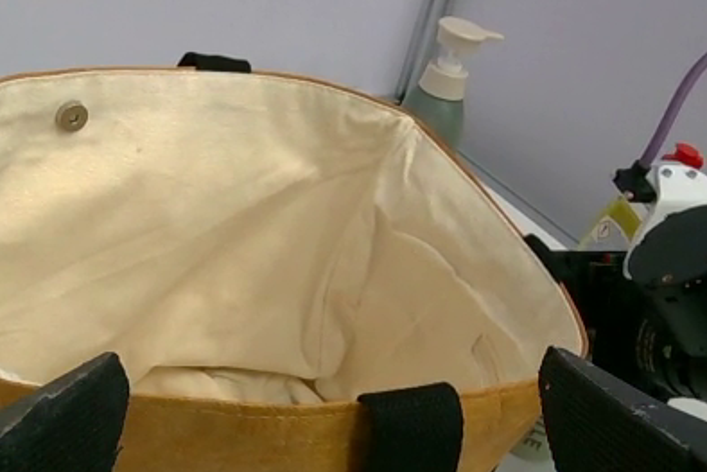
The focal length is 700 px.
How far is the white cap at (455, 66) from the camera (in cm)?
65.7
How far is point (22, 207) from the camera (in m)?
0.319
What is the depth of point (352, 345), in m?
0.467
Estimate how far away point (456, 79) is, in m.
0.687
